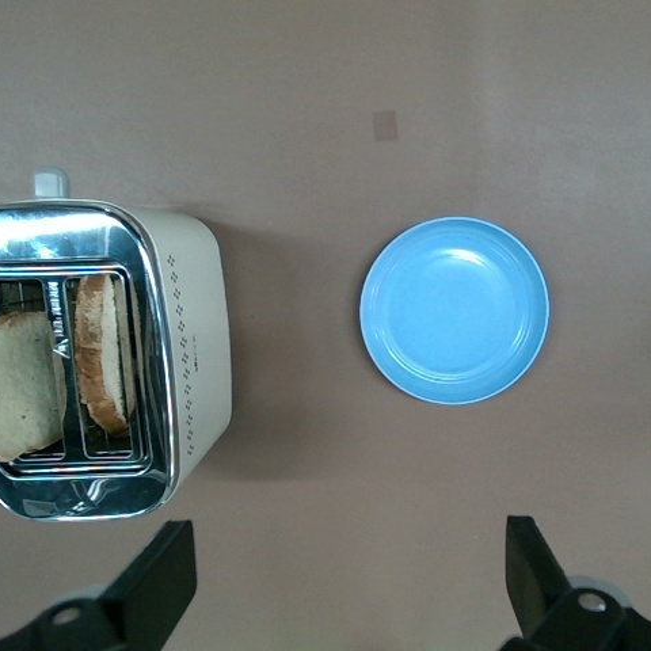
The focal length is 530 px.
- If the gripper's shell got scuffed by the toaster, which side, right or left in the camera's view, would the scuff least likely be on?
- right
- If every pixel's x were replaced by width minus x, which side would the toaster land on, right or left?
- right
